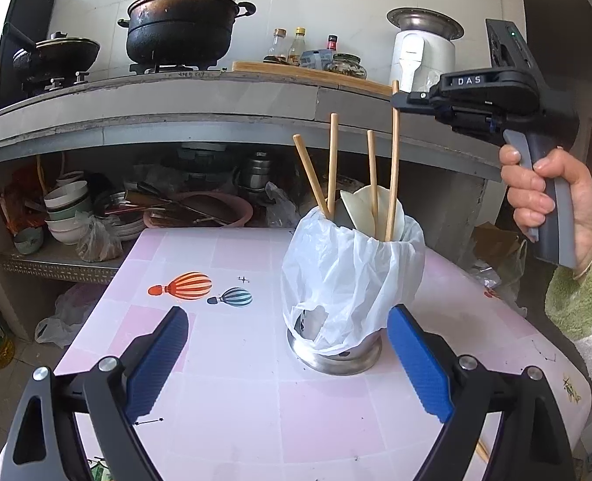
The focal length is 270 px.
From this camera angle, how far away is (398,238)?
0.266m

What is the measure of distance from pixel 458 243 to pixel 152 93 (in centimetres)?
77.1

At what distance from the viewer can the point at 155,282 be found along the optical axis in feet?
1.177

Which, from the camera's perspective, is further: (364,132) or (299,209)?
(299,209)

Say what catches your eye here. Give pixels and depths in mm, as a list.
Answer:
- pink desk [208,378]: 243 mm
- pale spoon [363,212]: 249 mm
- holder [352,282]: 203 mm

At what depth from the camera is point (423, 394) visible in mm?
79

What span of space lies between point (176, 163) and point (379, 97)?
0.637 m

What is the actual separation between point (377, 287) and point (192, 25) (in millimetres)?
603

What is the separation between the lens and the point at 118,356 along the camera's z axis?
0.235 meters

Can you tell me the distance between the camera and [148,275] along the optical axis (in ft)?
1.210

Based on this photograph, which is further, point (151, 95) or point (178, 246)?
point (178, 246)

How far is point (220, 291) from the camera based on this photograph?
14.60 inches

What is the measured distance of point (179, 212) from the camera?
607 mm

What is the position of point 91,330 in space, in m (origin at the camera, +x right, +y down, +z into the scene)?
(-0.257, 0.115, 0.252)

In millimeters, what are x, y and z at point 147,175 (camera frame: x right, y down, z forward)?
(-463, -204, 731)

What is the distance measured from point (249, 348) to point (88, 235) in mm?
549

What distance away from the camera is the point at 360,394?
0.248 metres

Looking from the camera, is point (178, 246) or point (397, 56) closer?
point (178, 246)
